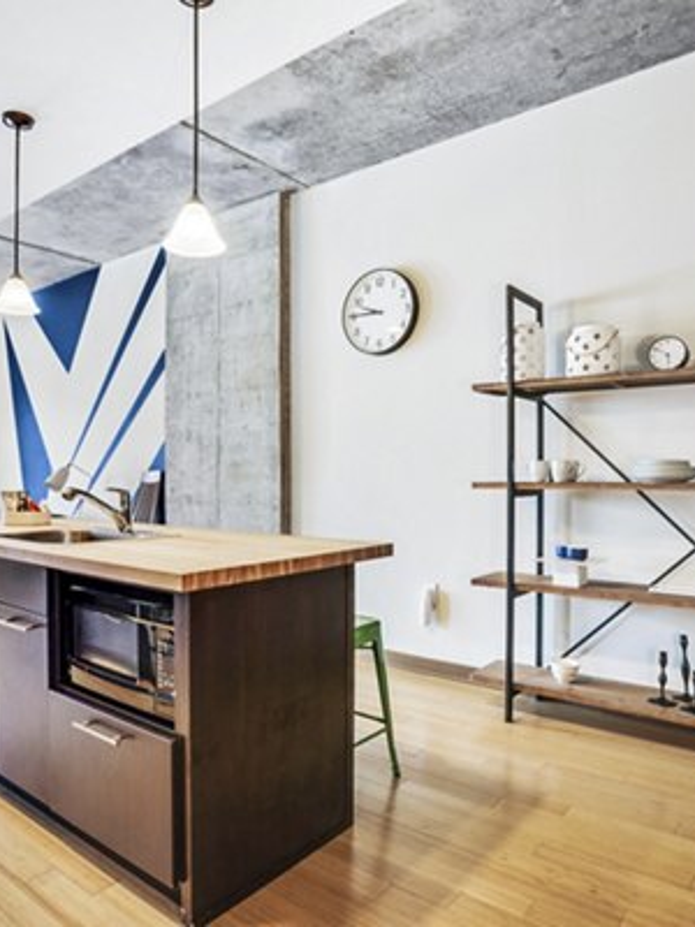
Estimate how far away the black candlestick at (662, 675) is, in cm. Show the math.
Edge pixels: (659, 651), (669, 708)
Physical span ~ 24.0 cm
Span in the image = sqrt((669 - 659)**2 + (708 - 651)**2) = 58 px
Focal length ~ 640 px
Depth = focal length * physical span / span in the image = 640 * 24.0 / 58 = 264.8 cm
